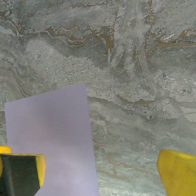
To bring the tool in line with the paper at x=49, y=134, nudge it left.
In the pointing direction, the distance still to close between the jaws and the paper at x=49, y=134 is 130 millimetres.
